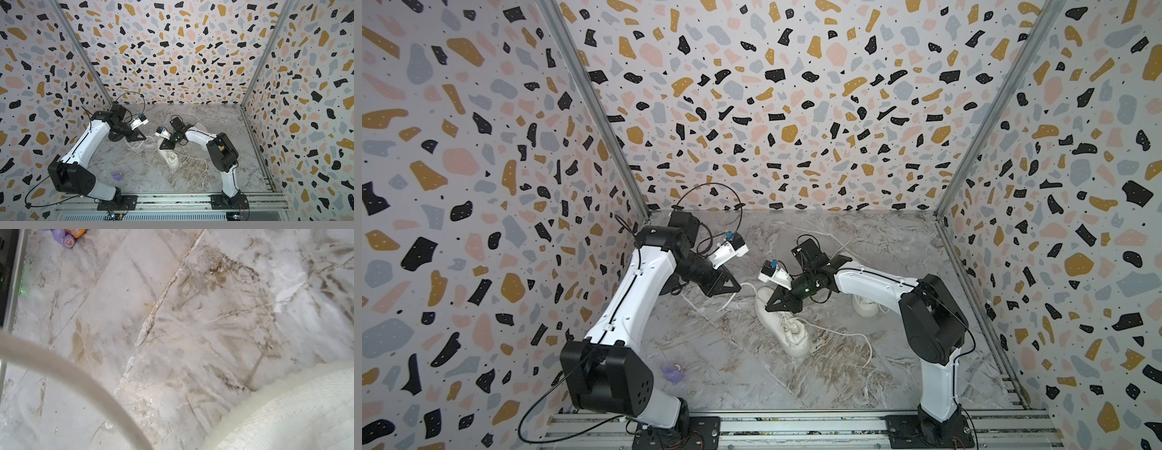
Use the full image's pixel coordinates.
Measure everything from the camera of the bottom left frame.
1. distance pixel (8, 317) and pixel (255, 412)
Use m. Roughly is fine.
0.30
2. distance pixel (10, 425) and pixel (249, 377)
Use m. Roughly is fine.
0.23
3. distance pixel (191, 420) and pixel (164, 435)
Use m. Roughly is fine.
0.02
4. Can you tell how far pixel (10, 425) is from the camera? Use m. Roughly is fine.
0.26
